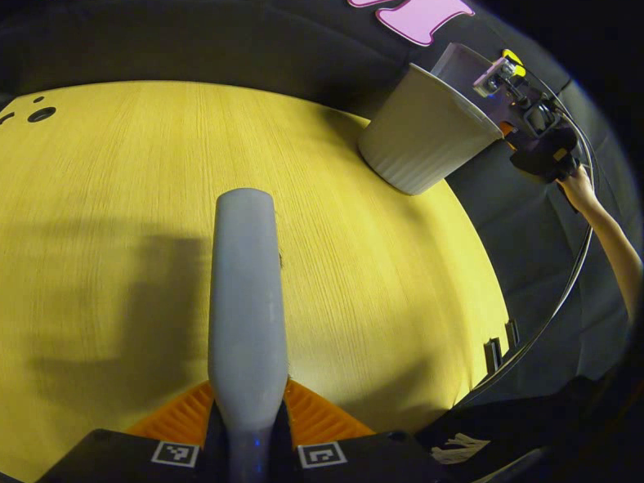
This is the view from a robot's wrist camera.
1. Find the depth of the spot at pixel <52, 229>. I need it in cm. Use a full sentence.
Looking through the camera, the spot at pixel <52, 229> is about 15.3 cm away.
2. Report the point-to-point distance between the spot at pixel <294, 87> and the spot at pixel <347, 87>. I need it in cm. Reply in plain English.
Straight-line distance, the spot at pixel <294, 87> to the spot at pixel <347, 87>: 11.2 cm.
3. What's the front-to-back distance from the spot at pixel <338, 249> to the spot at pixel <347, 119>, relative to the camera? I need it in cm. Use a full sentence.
From the viewpoint, the spot at pixel <347, 119> is farther than the spot at pixel <338, 249> by approximately 22.5 cm.
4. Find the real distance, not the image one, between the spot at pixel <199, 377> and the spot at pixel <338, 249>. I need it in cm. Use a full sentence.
The actual distance between the spot at pixel <199, 377> and the spot at pixel <338, 249> is close to 22.1 cm.
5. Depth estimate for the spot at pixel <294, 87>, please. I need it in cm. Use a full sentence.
Looking through the camera, the spot at pixel <294, 87> is about 45.1 cm away.
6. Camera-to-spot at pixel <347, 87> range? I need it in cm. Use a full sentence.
The depth of the spot at pixel <347, 87> is 47.0 cm.
